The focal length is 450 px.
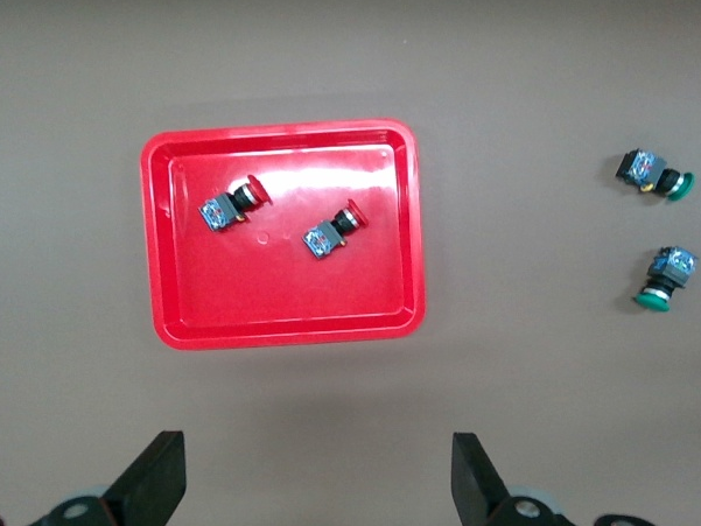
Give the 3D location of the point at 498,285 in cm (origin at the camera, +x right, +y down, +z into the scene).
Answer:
(18.9, 2.8, 57.7)

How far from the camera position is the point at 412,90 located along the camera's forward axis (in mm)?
565

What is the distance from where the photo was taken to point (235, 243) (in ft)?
1.870

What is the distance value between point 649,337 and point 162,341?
2.027ft

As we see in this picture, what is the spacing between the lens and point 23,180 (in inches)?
22.14

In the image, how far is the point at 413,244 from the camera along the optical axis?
0.548m

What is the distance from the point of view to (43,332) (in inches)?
22.47

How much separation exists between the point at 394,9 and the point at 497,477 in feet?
1.889

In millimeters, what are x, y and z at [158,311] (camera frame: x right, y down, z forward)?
(-234, 60, 547)

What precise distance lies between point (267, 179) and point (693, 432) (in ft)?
2.116

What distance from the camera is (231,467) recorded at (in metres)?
0.581

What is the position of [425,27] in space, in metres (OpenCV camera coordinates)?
(0.092, -0.292, 0.562)

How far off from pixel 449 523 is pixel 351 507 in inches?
5.18

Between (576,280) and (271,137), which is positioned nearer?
(271,137)

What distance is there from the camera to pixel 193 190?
1.859ft

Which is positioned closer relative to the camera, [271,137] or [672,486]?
[271,137]

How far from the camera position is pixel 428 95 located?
0.566 m

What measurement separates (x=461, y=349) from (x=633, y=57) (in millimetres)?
425

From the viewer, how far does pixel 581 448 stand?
586 millimetres

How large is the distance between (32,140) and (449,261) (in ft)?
1.789
